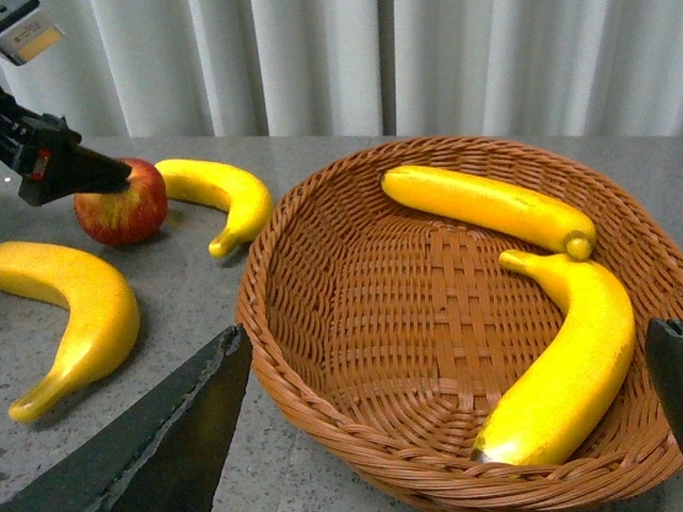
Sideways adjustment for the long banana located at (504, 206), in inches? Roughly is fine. Right 3 in.
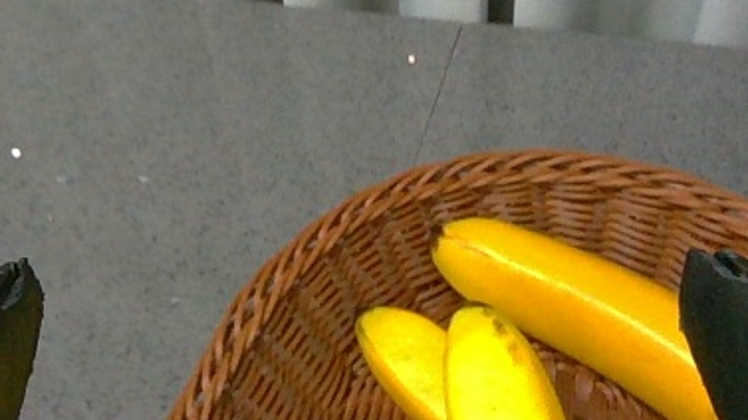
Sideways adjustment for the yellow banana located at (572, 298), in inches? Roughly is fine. Right 4 in.
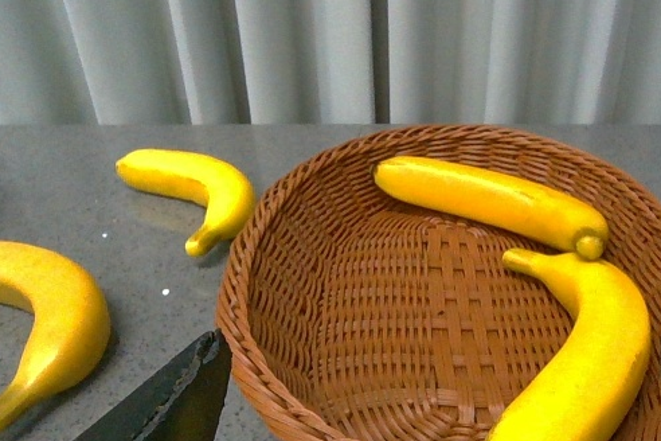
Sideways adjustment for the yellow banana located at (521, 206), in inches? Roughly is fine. Right 3 in.
